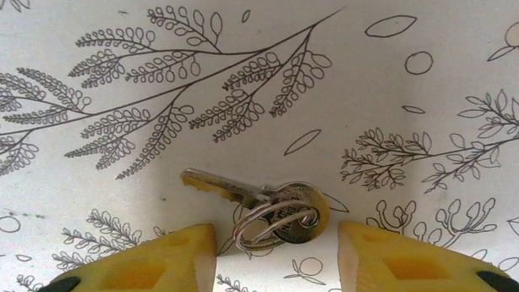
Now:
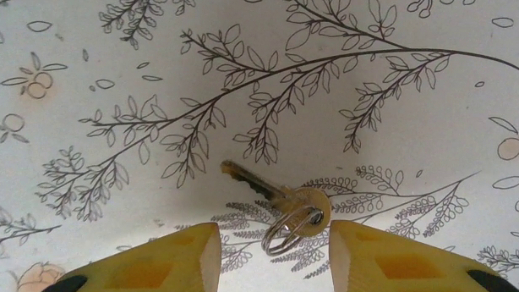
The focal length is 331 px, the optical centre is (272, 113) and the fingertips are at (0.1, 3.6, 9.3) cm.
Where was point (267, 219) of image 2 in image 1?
[43, 95]
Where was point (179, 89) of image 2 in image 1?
out of view
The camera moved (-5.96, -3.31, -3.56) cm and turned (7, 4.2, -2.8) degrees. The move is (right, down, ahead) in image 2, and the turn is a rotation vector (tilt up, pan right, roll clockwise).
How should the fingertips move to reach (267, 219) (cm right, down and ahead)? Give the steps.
In image 1: (43, 95)
Lens distortion: small
With the camera's turn undone = (43, 95) rotated by (-7, -4.2, 2.8) degrees = (6, 123)
Disparity in x = 6 - 267 = -261 px
Pixels from centre = 6 - 272 = -266 px
Depth = (focal length * move right - pixels from centre * move ahead) / disparity = (331 * (-5.96) - (-266) * (-3.56)) / (-261) = (-1972.76 - 946.96) / (-261) = -2919.72 / (-261) = 11.2 cm
Right of the camera = (x - centre x) * depth / focal length = (267 - 272) * 11.2 / 331 = -0.2 cm
Down from the camera = (y - centre y) * depth / focal length = (219 - 113) * 11.2 / 331 = 3.6 cm
From the fingertips = (right, down, depth) - fingertips = (-0.2, 3.6, 11.2) - (0.1, 3.6, 9.3) = (-0.3, 0.0, 1.9) cm
Is that point where the fingertips would close? no
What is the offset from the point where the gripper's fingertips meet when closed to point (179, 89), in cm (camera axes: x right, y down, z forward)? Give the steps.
In image 1: out of view, so can't triangulate
Depth by eye: about 10.0 cm
Right of the camera = (x - centre x) * depth / focal length = (179 - 272) * 10.0 / 331 = -2.8 cm
Down from the camera = (y - centre y) * depth / focal length = (89 - 113) * 10.0 / 331 = -0.7 cm
From the fingertips = (right, down, depth) - fingertips = (-2.8, -0.7, 10.0) - (0.1, 3.6, 9.3) = (-2.9, -4.3, 0.7) cm
Is that point where the fingertips would close? no
